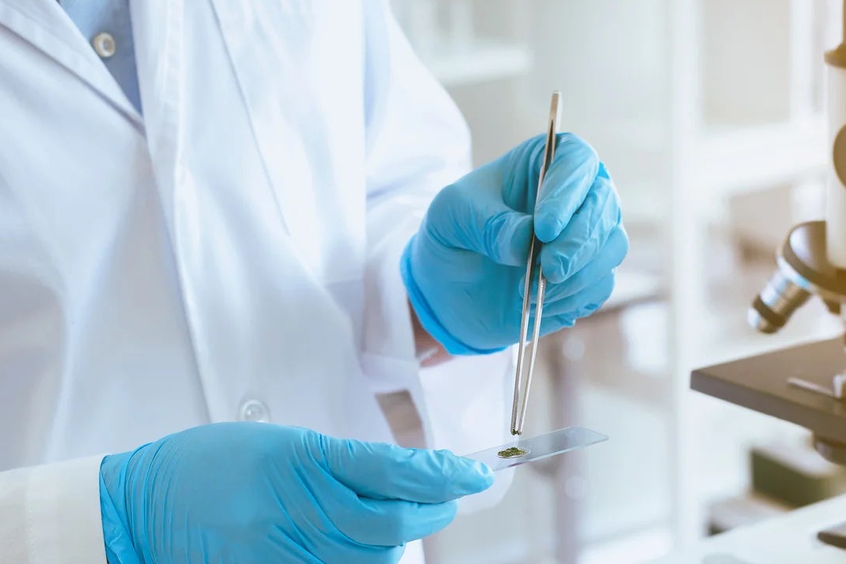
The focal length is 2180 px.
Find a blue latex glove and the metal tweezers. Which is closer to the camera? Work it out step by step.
Blue latex glove: pixel (269, 517), depth ≈ 82.5 cm
Metal tweezers: pixel (524, 295), depth ≈ 90.9 cm
Compare the depths: 82.5 < 90.9
Answer: blue latex glove
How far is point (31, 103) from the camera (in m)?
0.90
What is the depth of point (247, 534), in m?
0.83
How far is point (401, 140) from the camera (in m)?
1.09
